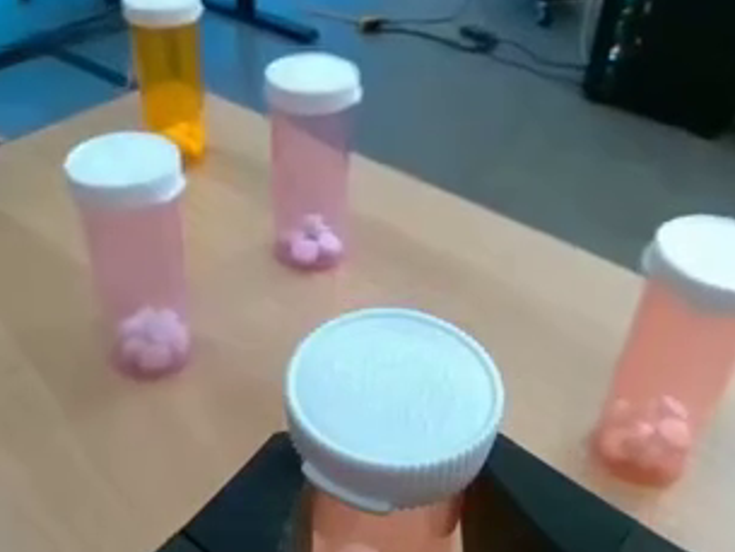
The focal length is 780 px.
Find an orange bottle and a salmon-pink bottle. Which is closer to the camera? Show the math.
Orange bottle: at (162, 61), depth ≈ 27.4 cm
Salmon-pink bottle: at (678, 345), depth ≈ 15.4 cm
Compare the depths: 15.4 < 27.4
Closer to the camera: salmon-pink bottle
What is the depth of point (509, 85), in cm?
271.1
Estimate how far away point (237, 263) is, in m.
0.25
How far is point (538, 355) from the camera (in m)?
0.22
